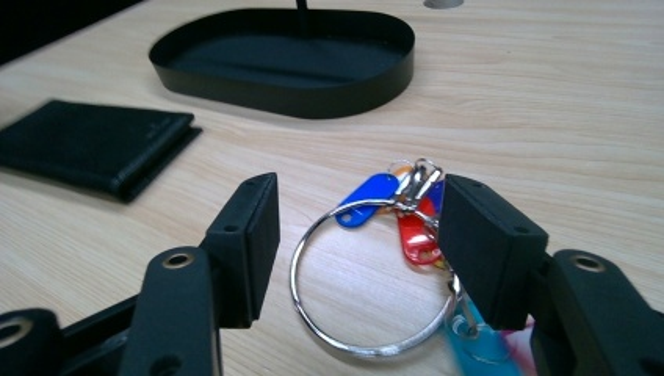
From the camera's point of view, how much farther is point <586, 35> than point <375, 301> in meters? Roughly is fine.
About 0.16 m.
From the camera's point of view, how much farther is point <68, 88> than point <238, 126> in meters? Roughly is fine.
About 0.10 m.
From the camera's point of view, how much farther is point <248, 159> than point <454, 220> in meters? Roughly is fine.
About 0.17 m.
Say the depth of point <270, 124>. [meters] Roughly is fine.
That's 0.29 m.
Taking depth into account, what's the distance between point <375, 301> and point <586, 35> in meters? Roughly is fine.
Best guess: 0.35 m.
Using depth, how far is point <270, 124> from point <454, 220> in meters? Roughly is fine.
My estimate is 0.22 m.
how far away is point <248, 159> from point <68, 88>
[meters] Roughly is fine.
Straight line: 0.29 m.
